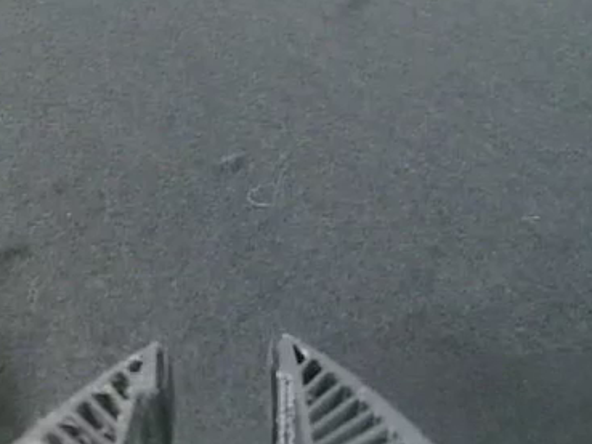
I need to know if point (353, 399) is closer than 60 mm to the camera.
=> Nope
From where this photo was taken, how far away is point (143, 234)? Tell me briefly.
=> It's about 257 mm away.
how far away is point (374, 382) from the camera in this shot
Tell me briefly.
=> About 220 mm from the camera.
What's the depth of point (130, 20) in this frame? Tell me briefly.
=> The camera is 330 mm from point (130, 20).
